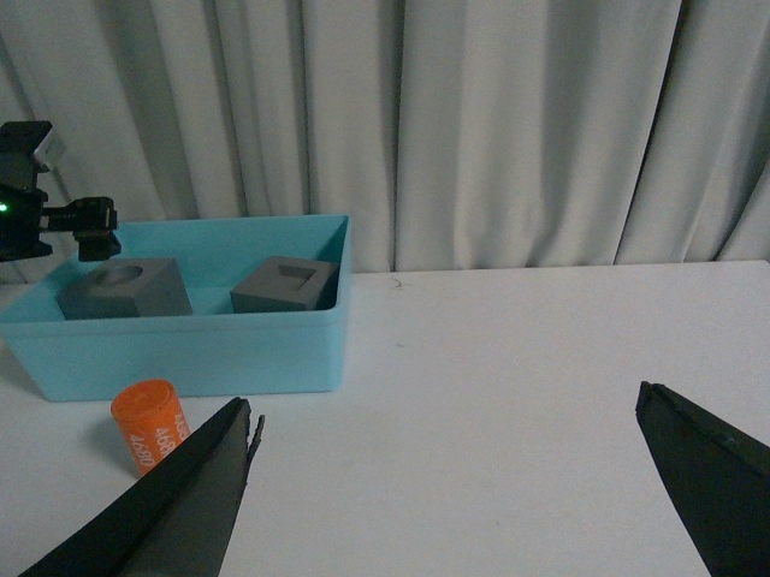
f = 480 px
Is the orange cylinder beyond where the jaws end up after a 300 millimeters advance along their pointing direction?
No.
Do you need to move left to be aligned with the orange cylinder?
Yes.
